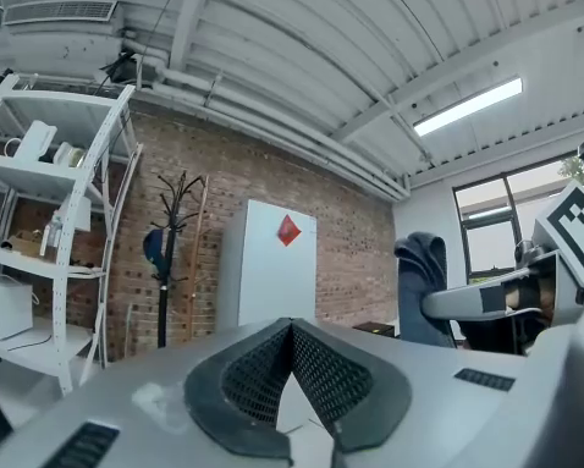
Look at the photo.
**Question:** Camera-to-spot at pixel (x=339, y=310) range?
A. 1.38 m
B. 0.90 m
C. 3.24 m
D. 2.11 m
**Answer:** D. 2.11 m

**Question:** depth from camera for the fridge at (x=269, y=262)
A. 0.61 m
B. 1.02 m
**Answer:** B. 1.02 m

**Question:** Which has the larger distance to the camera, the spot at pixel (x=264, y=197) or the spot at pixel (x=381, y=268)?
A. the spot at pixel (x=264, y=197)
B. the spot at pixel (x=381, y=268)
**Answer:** B. the spot at pixel (x=381, y=268)

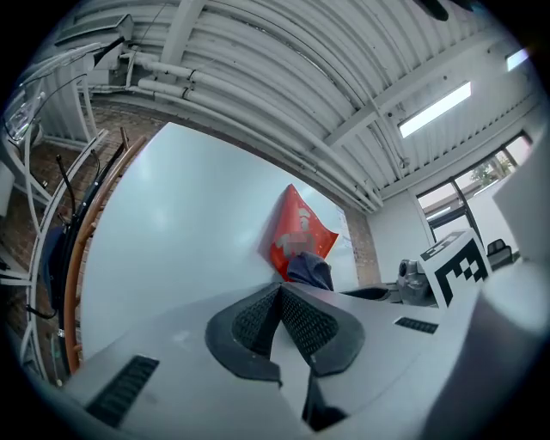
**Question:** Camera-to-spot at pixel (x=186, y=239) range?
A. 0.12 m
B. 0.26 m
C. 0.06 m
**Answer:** A. 0.12 m

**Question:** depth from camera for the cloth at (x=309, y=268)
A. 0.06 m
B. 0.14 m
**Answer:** B. 0.14 m

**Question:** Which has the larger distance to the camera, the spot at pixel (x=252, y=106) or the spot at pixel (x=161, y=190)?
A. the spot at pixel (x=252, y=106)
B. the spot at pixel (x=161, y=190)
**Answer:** A. the spot at pixel (x=252, y=106)

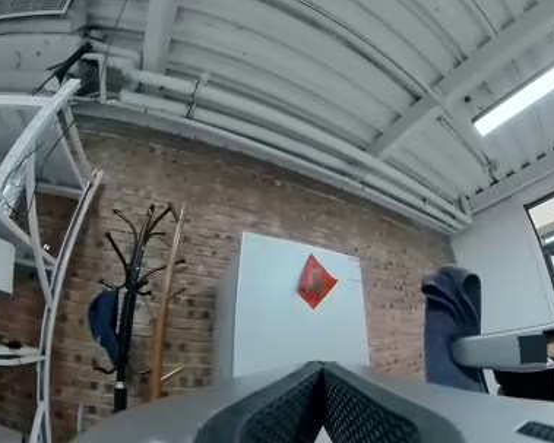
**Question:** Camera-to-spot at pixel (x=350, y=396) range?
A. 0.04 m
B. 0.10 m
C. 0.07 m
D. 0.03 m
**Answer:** C. 0.07 m

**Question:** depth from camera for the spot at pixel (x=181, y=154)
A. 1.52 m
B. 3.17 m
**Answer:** A. 1.52 m

